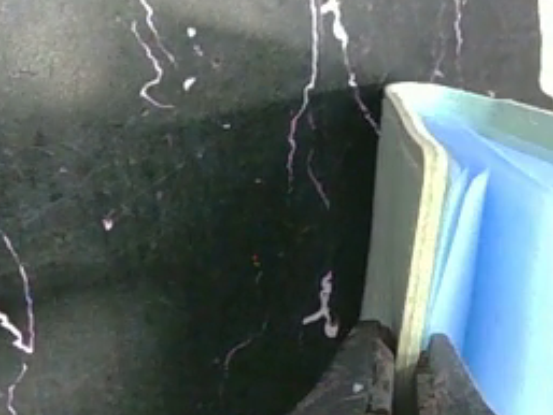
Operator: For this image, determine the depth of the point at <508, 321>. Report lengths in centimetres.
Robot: About 15.4 cm
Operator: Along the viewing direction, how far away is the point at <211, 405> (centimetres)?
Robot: About 19.8 cm
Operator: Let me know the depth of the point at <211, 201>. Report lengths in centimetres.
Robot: About 18.3 cm
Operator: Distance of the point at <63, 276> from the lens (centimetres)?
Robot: About 17.4 cm
